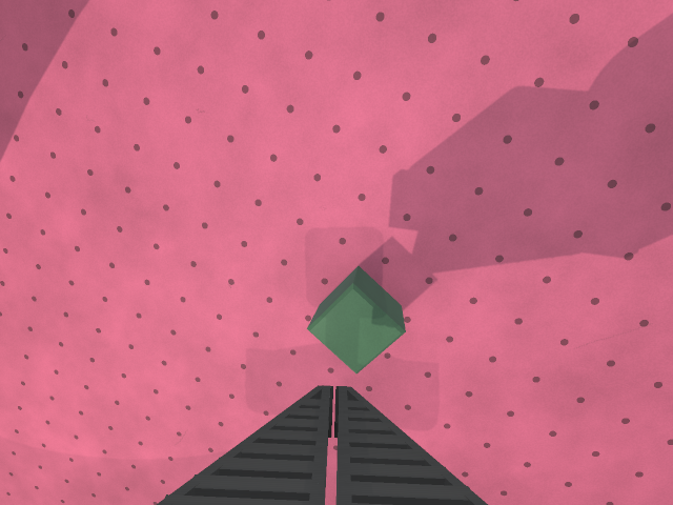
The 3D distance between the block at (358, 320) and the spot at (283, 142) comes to 0.10 m.
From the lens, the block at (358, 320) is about 0.13 m away.
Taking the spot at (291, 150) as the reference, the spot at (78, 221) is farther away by 0.03 m.
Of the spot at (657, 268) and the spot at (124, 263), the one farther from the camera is the spot at (124, 263).
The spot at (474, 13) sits 0.12 m from the camera.
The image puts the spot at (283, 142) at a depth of 0.15 m.
